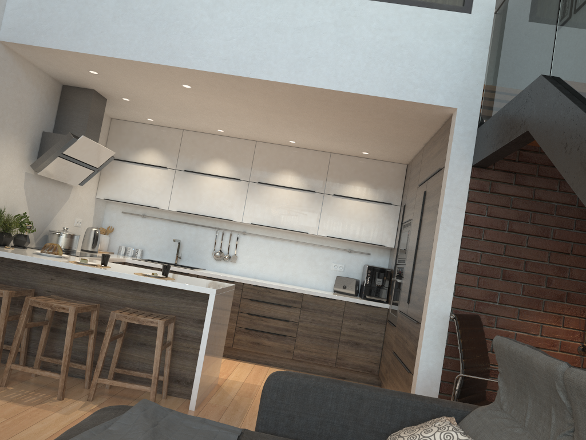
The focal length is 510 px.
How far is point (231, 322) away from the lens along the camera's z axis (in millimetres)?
5370

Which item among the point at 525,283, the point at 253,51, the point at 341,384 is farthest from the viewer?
the point at 253,51

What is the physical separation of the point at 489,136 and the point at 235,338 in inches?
131

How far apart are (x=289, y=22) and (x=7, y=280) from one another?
2.90m

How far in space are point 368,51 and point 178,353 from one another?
8.60 feet

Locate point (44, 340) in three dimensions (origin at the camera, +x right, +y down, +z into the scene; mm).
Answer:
(-1796, 866, 3665)

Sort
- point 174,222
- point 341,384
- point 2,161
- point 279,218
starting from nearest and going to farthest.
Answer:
point 341,384 → point 2,161 → point 279,218 → point 174,222

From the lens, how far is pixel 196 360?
149 inches

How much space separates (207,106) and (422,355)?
2.86m

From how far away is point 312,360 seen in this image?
529cm

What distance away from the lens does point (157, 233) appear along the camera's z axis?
6.09 m

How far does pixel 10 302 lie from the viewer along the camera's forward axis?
3540mm

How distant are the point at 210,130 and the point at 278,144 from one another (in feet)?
2.53

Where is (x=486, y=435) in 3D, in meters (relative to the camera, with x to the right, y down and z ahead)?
(0.73, 0.81, 1.91)

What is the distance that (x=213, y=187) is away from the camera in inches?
227

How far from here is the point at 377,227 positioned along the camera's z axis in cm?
563

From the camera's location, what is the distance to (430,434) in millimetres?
1907

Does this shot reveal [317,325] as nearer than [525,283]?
No

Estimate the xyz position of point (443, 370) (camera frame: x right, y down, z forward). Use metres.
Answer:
(1.02, 1.03, 3.46)

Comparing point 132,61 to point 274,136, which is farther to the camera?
point 274,136

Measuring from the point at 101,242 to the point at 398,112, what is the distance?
3.82 meters

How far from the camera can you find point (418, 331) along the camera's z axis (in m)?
3.68
